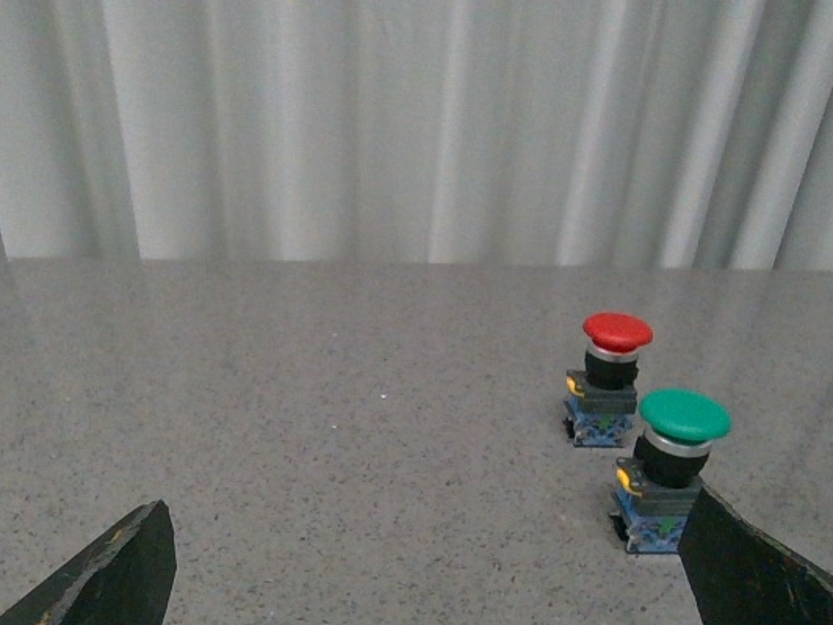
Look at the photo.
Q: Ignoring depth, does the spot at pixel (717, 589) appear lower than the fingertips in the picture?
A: Yes.
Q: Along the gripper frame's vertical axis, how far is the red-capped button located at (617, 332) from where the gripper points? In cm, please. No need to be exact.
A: 8 down
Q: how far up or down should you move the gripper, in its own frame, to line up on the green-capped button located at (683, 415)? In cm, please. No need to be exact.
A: 8 down
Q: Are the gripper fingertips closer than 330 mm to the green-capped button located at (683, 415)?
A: Yes.
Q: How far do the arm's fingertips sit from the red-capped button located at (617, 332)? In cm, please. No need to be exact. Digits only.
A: 29
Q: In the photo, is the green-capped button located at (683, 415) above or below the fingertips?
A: Above.
